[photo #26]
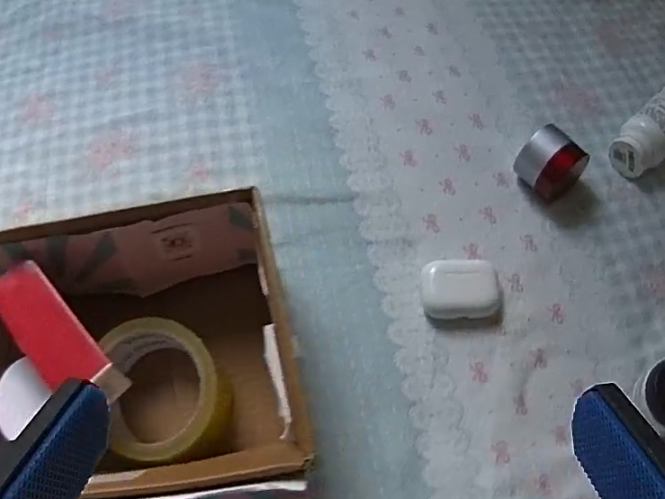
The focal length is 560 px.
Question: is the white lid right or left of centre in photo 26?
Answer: left

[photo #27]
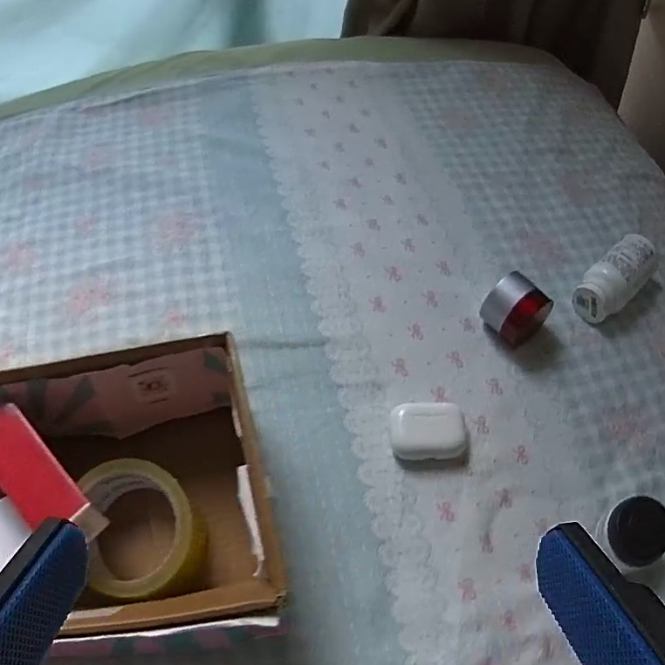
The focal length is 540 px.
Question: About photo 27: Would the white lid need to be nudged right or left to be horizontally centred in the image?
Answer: right

